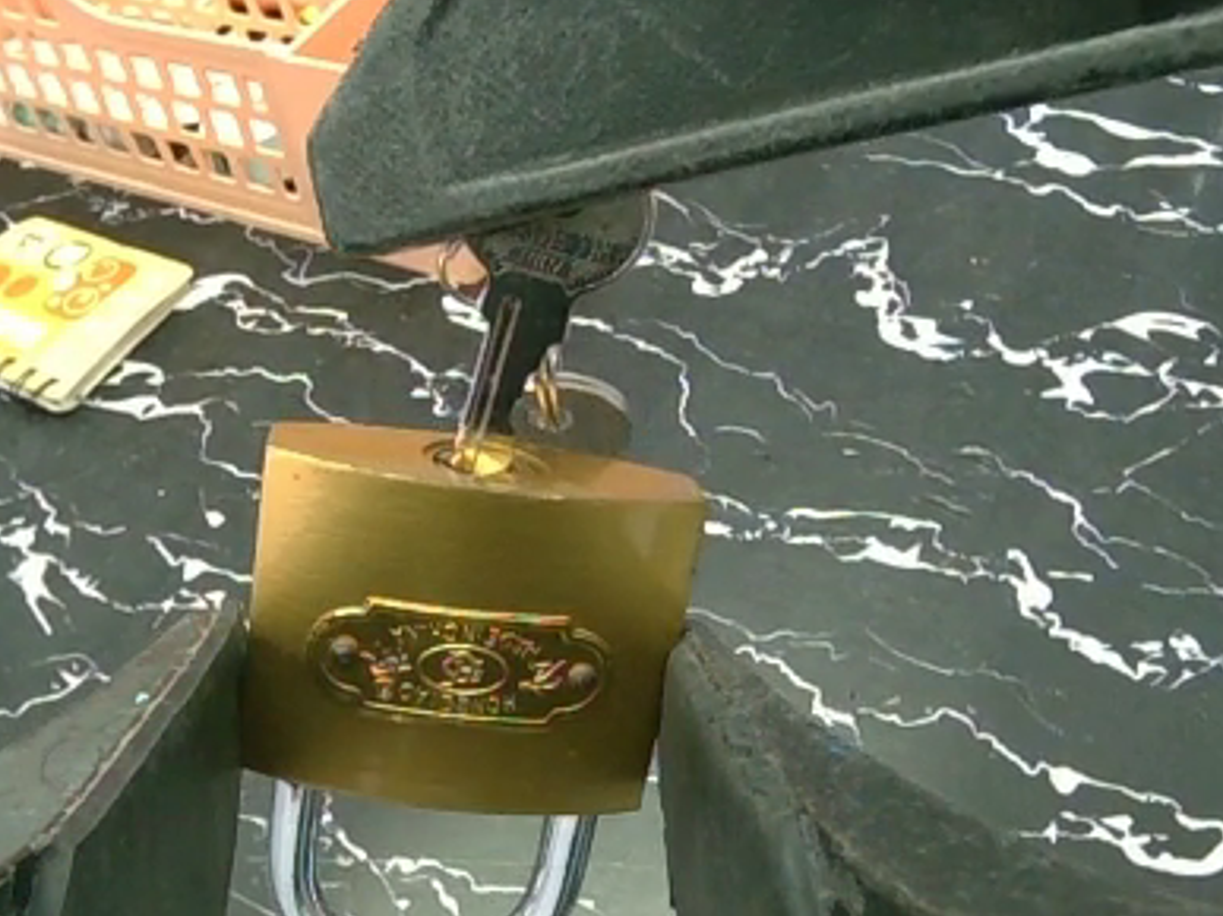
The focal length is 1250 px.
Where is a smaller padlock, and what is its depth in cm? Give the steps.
Position in the image: (466, 630)
Edge pixels: (254, 597), (672, 649)
Span in the image = √((672 − 254)² + (649 − 597)²) = 421 px
Real span ≈ 4.6 cm
Depth = focal length × real span ÷ span in the image = 1250 × 4.6 ÷ 421 = 13.7 cm
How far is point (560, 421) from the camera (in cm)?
14.7
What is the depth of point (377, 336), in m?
0.463
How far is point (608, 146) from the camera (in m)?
0.112
